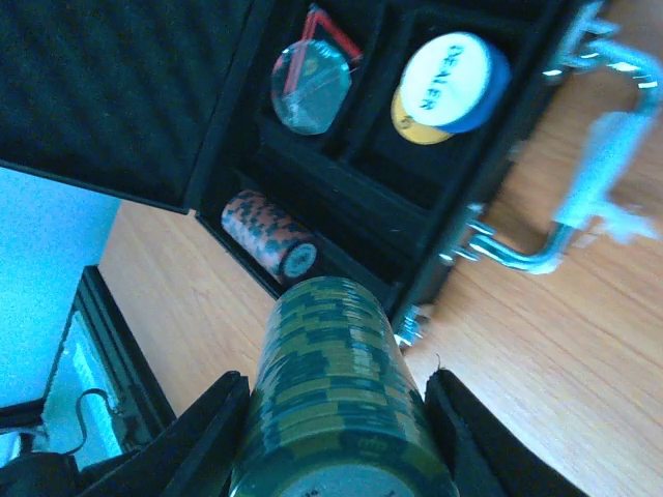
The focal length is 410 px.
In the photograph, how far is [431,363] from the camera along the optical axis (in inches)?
9.25

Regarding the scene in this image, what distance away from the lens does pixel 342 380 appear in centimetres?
7.7

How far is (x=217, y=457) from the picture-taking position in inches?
2.74

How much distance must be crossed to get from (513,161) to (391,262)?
87mm

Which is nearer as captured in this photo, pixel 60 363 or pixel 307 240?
pixel 307 240

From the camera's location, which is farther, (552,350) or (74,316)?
(74,316)

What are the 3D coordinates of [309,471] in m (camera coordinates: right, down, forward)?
(-0.004, 0.035, 0.063)

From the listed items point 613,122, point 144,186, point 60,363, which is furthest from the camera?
point 60,363

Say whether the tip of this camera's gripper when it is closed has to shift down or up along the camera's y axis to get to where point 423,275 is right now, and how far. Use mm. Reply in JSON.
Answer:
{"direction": "up", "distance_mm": 20}

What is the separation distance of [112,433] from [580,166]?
1.813 feet

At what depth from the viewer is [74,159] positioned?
0.30 meters

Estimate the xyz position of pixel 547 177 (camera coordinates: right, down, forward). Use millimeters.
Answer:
(106, -35, 198)

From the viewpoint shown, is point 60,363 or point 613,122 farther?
point 60,363

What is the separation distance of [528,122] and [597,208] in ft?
0.16

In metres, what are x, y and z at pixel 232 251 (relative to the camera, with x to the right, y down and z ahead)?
(-0.075, 0.002, 0.306)

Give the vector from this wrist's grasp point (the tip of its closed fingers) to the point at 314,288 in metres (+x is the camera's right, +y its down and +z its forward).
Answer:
(-0.006, -0.022, 0.024)

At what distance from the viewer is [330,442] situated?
6.4 centimetres

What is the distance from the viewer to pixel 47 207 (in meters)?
0.50

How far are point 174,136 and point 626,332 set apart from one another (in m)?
0.32

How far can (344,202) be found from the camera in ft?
0.90

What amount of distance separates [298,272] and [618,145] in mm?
186

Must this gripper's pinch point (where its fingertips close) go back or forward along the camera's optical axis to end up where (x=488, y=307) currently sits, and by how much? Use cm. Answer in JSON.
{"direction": "forward", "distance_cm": 12.1}

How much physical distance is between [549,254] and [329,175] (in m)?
0.14

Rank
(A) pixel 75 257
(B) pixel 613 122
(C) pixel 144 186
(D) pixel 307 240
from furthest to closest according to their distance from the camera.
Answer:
(A) pixel 75 257 → (C) pixel 144 186 → (D) pixel 307 240 → (B) pixel 613 122

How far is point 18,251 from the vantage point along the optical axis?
0.51m

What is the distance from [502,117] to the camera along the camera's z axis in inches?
7.48

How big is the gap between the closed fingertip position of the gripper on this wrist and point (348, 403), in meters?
0.03
